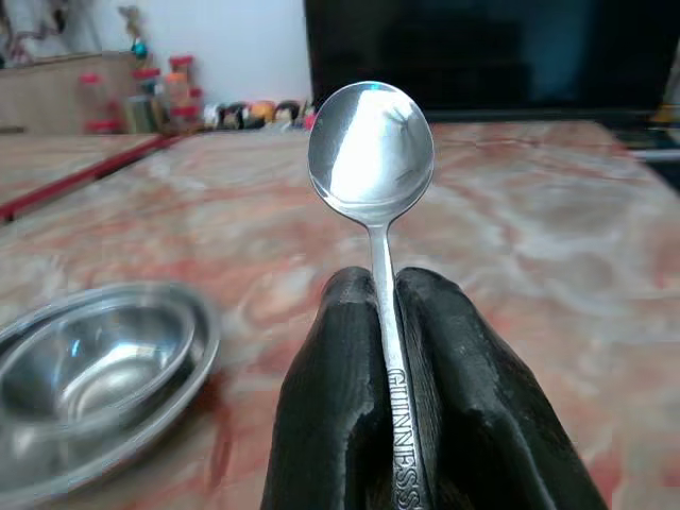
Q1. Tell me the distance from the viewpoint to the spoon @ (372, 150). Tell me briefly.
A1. Seen from the camera, the spoon @ (372, 150) lies at a depth of 12.6 centimeters.

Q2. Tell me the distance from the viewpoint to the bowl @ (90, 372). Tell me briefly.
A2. Seen from the camera, the bowl @ (90, 372) lies at a depth of 29.8 centimeters.

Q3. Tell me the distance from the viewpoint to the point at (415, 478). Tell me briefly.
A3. Seen from the camera, the point at (415, 478) lies at a depth of 6.2 centimeters.

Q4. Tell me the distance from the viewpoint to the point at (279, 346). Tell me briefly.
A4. Seen from the camera, the point at (279, 346) lies at a depth of 32.9 centimeters.

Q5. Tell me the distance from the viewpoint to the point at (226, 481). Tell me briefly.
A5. Seen from the camera, the point at (226, 481) lies at a depth of 23.5 centimeters.

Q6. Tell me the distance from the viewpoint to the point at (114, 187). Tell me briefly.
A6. Seen from the camera, the point at (114, 187) lies at a depth of 72.7 centimeters.

